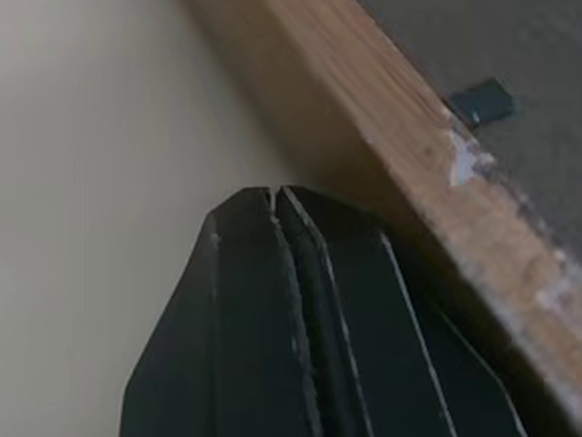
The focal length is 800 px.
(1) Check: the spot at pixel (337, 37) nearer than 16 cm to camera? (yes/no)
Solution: Yes.
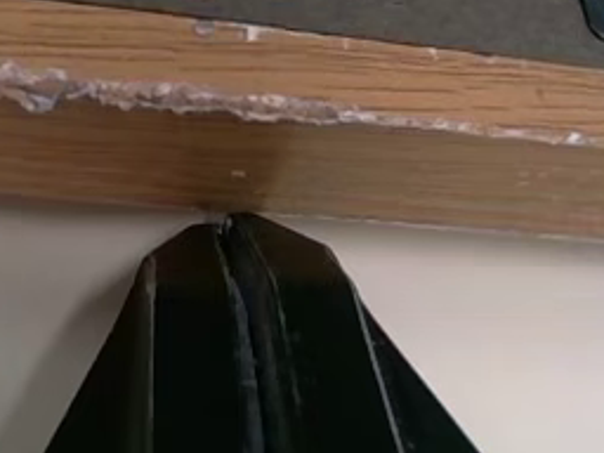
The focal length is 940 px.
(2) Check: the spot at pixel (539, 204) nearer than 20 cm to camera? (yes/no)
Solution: Yes.
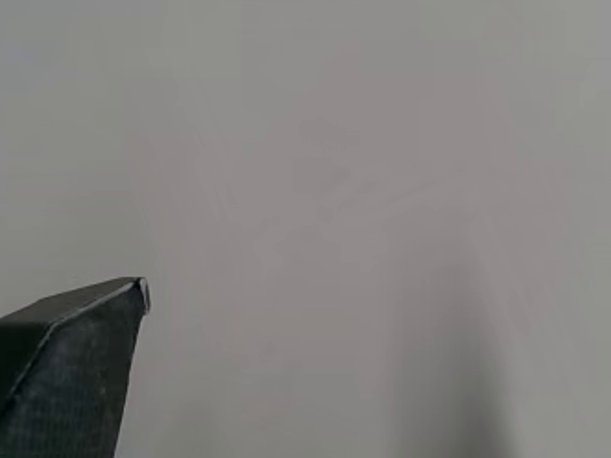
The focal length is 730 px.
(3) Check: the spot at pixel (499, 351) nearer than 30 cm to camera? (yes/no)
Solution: Yes.
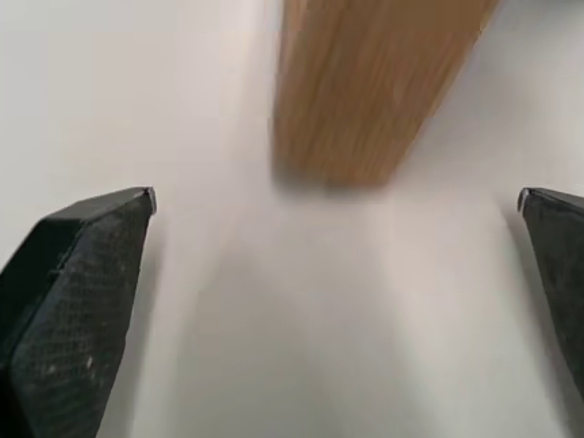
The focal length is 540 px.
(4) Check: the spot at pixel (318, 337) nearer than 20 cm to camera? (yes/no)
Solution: Yes.
